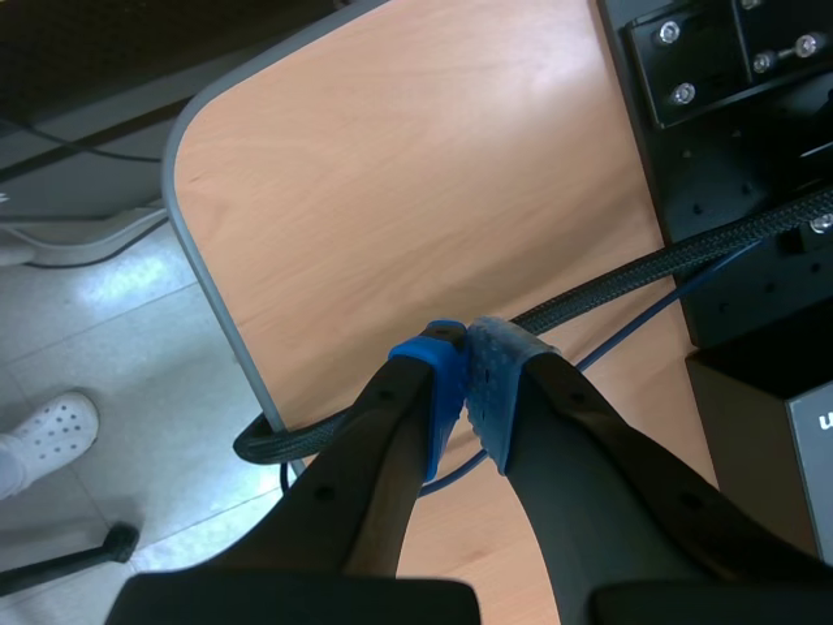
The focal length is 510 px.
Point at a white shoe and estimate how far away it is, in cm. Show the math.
Location: (61, 429)
Edges: (32, 415), (61, 466)
Span in the image = √((61 − 32)² + (466 − 415)²) = 59 px
Physical span ≈ 11.0 cm
Depth = focal length × physical span / span in the image = 510 × 11.0 / 59 = 95.1 cm
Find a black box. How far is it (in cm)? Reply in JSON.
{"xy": [762, 384], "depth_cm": 24.9}
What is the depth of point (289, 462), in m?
0.288
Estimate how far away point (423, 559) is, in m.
0.312
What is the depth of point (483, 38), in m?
0.255
